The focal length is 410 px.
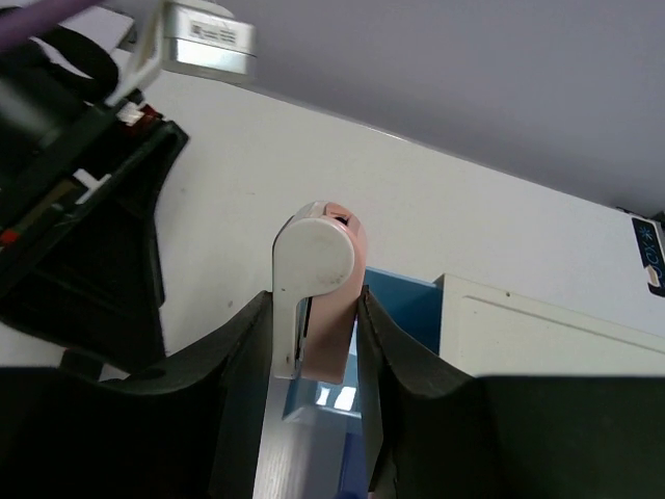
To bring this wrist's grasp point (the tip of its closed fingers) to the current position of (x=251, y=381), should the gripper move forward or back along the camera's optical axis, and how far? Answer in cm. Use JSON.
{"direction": "back", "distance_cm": 5.3}

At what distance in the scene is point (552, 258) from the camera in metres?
0.456

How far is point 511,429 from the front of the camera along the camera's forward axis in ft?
0.103

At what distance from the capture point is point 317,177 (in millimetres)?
428

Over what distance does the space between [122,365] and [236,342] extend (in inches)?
4.91

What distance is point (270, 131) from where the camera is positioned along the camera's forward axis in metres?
0.441

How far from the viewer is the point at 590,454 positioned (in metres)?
0.030

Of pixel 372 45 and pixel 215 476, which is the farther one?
pixel 372 45

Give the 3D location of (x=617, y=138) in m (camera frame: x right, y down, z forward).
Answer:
(0.347, -0.142, 0.490)

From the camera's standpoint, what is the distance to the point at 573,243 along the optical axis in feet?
1.562

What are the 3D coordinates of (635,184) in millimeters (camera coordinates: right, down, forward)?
(410, -97, 546)

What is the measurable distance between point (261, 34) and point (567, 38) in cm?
32.2

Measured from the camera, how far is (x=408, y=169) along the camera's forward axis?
465 mm

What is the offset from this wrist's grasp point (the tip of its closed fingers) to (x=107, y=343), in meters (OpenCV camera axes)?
(-0.095, 0.023, 0.032)

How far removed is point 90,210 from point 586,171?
23.05 inches

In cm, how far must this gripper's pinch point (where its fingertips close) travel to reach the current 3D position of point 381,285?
8.0

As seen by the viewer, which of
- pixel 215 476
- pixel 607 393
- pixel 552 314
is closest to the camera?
pixel 607 393

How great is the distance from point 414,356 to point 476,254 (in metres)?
0.370

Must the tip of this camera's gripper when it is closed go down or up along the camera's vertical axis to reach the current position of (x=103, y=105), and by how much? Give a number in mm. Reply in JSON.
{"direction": "up", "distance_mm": 82}

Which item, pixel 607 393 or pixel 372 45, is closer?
pixel 607 393

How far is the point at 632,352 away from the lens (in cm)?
22.2

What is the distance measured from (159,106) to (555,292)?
46.3 cm

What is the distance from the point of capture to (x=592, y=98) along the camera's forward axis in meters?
0.452

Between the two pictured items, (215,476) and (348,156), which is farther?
(348,156)

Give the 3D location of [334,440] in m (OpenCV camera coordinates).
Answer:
(0.001, 0.142, 0.311)

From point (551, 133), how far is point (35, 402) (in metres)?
0.577

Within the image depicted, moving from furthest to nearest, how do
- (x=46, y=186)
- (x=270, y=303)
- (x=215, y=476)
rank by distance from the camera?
(x=46, y=186), (x=270, y=303), (x=215, y=476)
